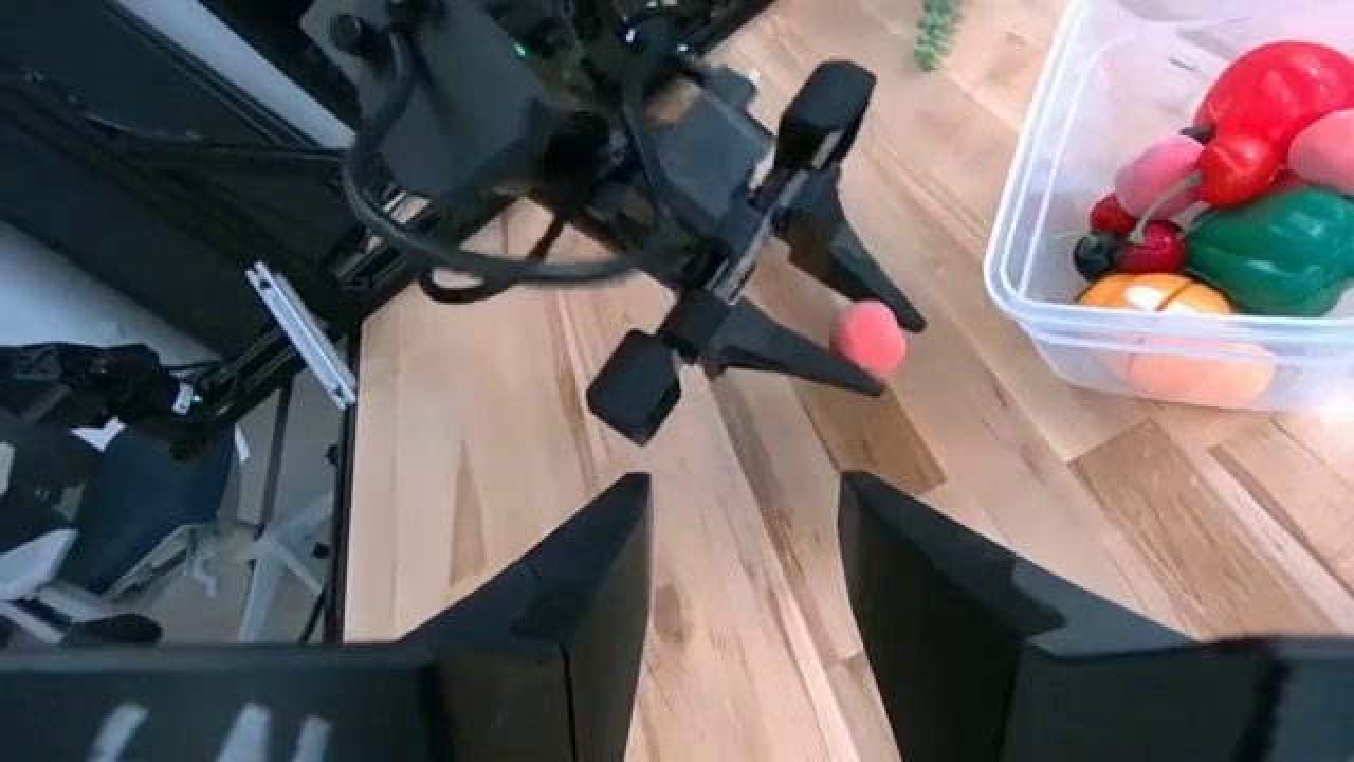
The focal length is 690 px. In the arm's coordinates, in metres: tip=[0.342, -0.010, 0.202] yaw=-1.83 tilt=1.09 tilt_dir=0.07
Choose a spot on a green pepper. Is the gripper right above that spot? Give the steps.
Green pepper: pixel (1272, 246)
Spot straight below the gripper: (1020, 725)
Offset right in the picture: about 0.133 m
Offset up in the picture: about 0.136 m
Picture right, in the arm's axes = (cos(yaw), sin(yaw)) = (cos(-1.83), sin(-1.83)) = (-0.256, -0.967)
Picture up, in the arm's axes = (-sin(yaw), cos(yaw)) = (0.967, -0.256)
Move = offset right * picture right + offset up * picture up = 0.133 * (-0.256, -0.967) + 0.136 * (0.967, -0.256) = (0.097, -0.163) m
Goal = tip + move = (0.342, -0.010) + (0.097, -0.163) = (0.439, -0.173) m
Length of the move = sqrt(0.097^2 + (-0.163)^2) = 0.190 m
Lined up (within 0.02 m)? 0.190 >= 0.02, so no
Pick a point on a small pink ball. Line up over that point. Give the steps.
Small pink ball: pixel (868, 335)
Spot straight below the gripper: (1020, 725)
Offset right in the picture: about -0.008 m
Offset up in the picture: about 0.132 m
Picture right, in the arm's axes = (cos(yaw), sin(yaw)) = (cos(-1.83), sin(-1.83)) = (-0.256, -0.967)
Picture up, in the arm's axes = (-sin(yaw), cos(yaw)) = (0.967, -0.256)
Move = offset right * picture right + offset up * picture up = -0.008 * (-0.256, -0.967) + 0.132 * (0.967, -0.256) = (0.130, -0.026) m
Goal = tip + move = (0.342, -0.010) + (0.130, -0.026) = (0.472, -0.036) m
Length of the move = sqrt(0.130^2 + (-0.026)^2) = 0.133 m
Lined up before moving (within 0.02 m)? 0.133 >= 0.02, so no
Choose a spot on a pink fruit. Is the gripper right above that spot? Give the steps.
Pink fruit: pixel (1323, 144)
Spot straight below the gripper: (1020, 725)
Offset right in the picture: about 0.157 m
Offset up in the picture: about 0.162 m
Picture right, in the arm's axes = (cos(yaw), sin(yaw)) = (cos(-1.83), sin(-1.83)) = (-0.256, -0.967)
Picture up, in the arm's axes = (-sin(yaw), cos(yaw)) = (0.967, -0.256)
Move = offset right * picture right + offset up * picture up = 0.157 * (-0.256, -0.967) + 0.162 * (0.967, -0.256) = (0.116, -0.193) m
Goal = tip + move = (0.342, -0.010) + (0.116, -0.193) = (0.458, -0.203) m
Length of the move = sqrt(0.116^2 + (-0.193)^2) = 0.225 m
Lined up (within 0.02 m)? 0.225 >= 0.02, so no
